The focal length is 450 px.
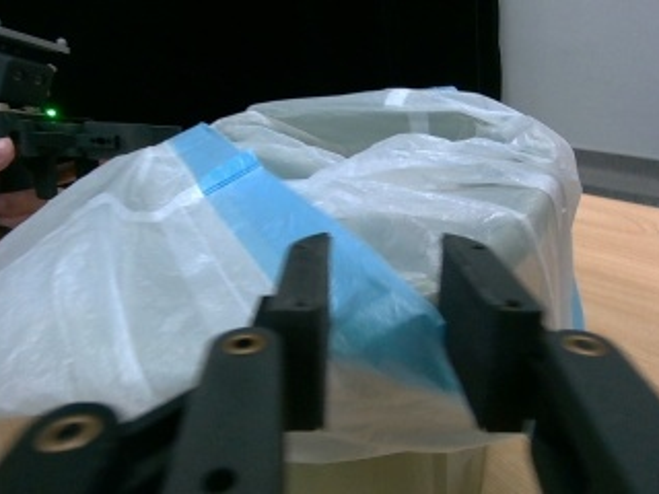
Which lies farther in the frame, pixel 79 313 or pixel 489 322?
pixel 79 313

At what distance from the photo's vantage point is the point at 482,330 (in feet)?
0.25

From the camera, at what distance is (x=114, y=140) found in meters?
0.29

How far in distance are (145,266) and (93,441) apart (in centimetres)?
10.6

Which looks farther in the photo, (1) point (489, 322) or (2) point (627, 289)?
(2) point (627, 289)

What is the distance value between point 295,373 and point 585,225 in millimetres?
452

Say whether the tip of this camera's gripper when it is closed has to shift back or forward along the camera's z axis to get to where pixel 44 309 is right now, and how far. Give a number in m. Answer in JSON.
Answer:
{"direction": "forward", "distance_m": 0.037}

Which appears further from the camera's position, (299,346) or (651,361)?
(651,361)

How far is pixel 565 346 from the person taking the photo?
6.9cm

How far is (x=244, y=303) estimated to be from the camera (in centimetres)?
13.1

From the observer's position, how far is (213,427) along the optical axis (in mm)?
56

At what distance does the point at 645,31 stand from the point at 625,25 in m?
0.07

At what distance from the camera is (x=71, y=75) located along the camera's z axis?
103.1cm

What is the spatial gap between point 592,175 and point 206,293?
1.89 meters

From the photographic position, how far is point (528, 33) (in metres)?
1.65

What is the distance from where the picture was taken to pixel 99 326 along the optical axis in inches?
5.35

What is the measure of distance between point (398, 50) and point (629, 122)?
87.0cm

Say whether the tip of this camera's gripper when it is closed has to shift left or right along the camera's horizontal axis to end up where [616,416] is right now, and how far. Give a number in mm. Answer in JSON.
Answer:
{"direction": "right", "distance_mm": 24}

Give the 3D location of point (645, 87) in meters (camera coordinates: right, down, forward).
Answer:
(1.073, -0.542, 1.465)

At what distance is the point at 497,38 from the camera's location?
1.69 meters

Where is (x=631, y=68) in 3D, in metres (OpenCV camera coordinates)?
(1.024, -0.604, 1.466)

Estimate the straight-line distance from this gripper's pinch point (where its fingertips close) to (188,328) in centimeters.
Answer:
5.8

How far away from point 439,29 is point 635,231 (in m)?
1.27

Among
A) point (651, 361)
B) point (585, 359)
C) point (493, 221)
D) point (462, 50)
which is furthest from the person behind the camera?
point (462, 50)

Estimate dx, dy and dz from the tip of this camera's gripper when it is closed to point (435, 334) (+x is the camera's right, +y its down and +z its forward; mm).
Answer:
(11, 11, -12)

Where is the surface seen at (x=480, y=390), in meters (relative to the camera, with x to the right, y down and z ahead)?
(0.027, 0.026, 0.079)

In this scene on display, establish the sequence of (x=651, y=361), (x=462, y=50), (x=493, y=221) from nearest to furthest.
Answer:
(x=493, y=221), (x=651, y=361), (x=462, y=50)
